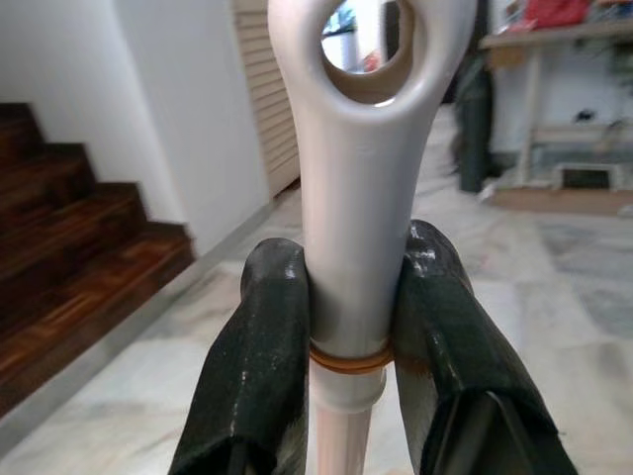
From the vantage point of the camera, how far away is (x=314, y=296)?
0.084 meters

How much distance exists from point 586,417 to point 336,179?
108.5 centimetres

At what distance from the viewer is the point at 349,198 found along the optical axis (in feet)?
0.221

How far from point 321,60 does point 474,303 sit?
0.048 meters

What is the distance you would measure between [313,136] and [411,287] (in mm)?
34

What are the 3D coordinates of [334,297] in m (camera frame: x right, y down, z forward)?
(0.003, 0.012, 0.081)

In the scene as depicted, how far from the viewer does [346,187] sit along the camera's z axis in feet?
0.218

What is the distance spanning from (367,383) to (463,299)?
0.041 m

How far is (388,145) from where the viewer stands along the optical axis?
0.062 meters

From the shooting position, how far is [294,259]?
8.1 cm

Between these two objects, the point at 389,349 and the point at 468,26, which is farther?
the point at 389,349

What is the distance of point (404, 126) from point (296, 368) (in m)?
0.040

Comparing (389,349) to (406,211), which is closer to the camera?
(406,211)

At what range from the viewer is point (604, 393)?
0.915 meters

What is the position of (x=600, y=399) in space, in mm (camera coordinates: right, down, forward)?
(634, 366, 908)

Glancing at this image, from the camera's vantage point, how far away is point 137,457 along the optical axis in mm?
899

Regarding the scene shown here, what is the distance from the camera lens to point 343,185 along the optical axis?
66mm

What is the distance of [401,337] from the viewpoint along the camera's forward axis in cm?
7.9

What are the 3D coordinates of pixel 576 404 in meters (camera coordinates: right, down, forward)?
(0.576, 0.377, 0.905)
